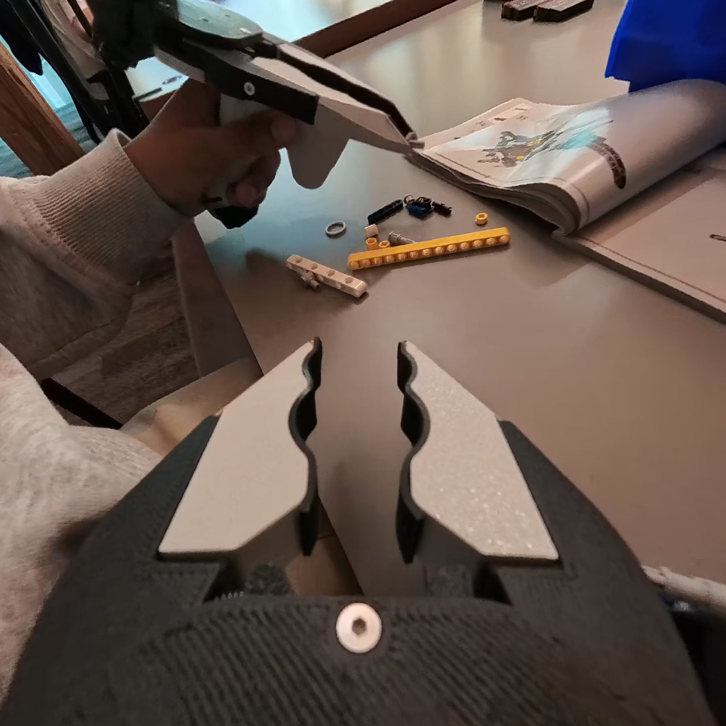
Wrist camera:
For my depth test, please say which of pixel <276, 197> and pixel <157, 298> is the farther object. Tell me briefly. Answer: Pixel <157, 298> is deeper.
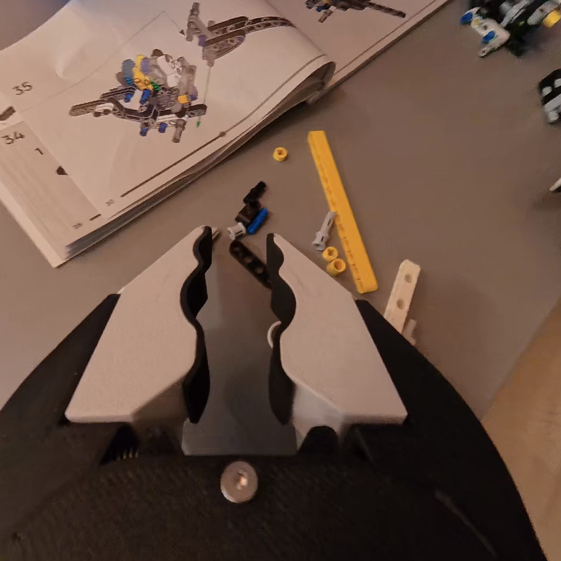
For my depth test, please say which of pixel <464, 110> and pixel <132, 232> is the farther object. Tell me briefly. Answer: Pixel <464, 110> is deeper.
